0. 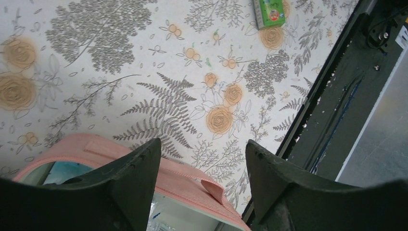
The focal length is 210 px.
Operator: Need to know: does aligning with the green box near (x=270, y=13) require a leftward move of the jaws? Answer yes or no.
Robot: no
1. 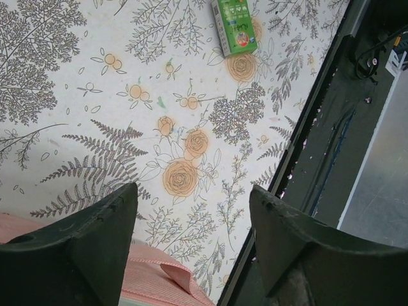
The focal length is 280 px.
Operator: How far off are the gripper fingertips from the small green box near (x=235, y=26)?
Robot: ~21 centimeters
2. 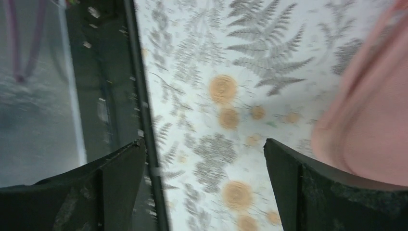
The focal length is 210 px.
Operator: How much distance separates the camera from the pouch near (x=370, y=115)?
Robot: ~24 centimeters
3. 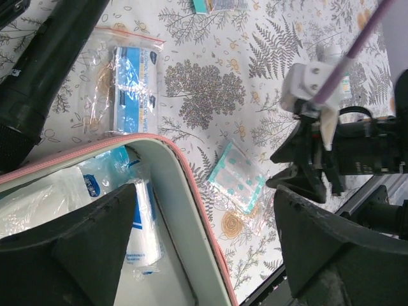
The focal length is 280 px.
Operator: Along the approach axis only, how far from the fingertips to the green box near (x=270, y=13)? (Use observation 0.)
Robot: ~21 centimeters
